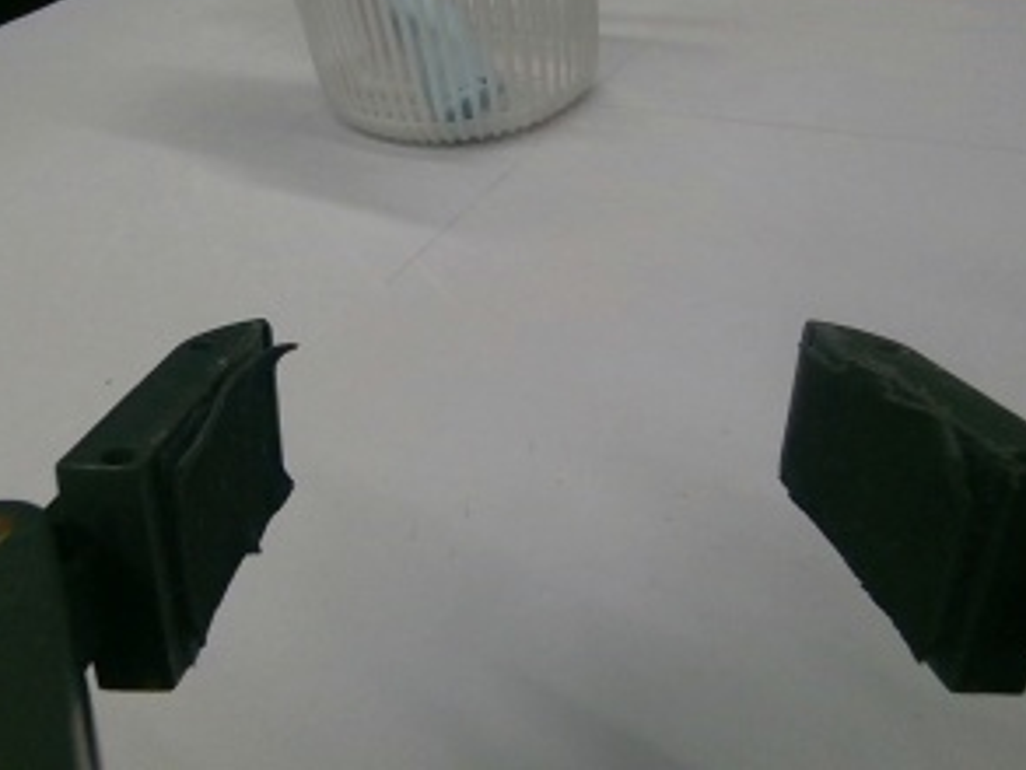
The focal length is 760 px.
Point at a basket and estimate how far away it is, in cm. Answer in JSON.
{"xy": [449, 12], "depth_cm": 27.3}
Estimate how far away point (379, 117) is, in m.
0.310
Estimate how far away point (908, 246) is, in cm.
21.8
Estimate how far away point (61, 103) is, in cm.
42.1
